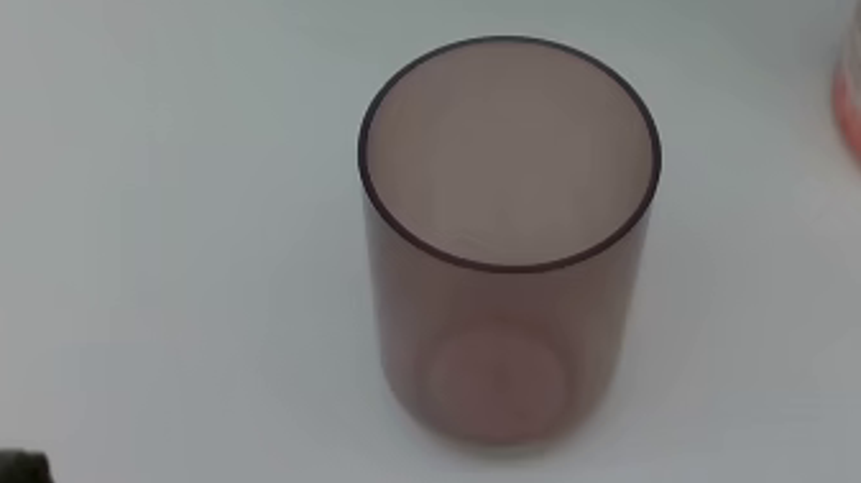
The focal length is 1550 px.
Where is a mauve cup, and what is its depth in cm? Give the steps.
Pixel: (509, 154)
Edge pixels: (509, 39), (509, 445)
Span in the image = 445 - 39 = 406 px
Actual span: about 10.5 cm
Distance = focal length * actual span / span in the image = 1550 * 10.5 / 406 = 40.1 cm
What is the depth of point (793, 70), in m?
0.505
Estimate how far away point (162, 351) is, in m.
0.430
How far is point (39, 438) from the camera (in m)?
0.412
